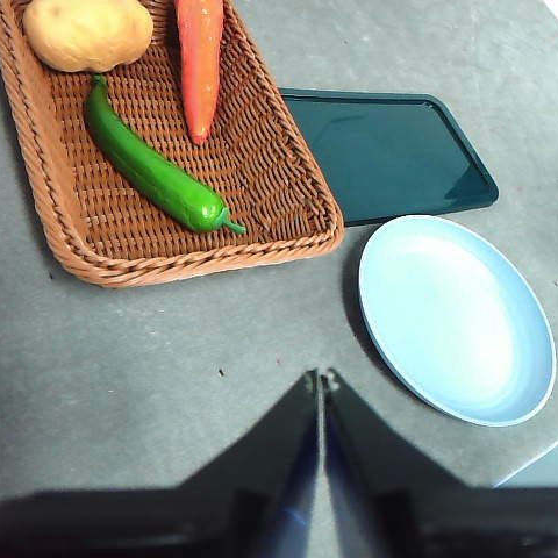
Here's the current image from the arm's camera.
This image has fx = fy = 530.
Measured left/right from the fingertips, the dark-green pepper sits 0.117 m left.
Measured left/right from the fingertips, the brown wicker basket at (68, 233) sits 0.137 m left.
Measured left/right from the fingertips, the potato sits 0.169 m left.
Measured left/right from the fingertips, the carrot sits 0.097 m left.
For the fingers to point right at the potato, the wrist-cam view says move up.
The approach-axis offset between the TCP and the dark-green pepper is 0.252 m.
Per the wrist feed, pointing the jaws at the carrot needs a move up.
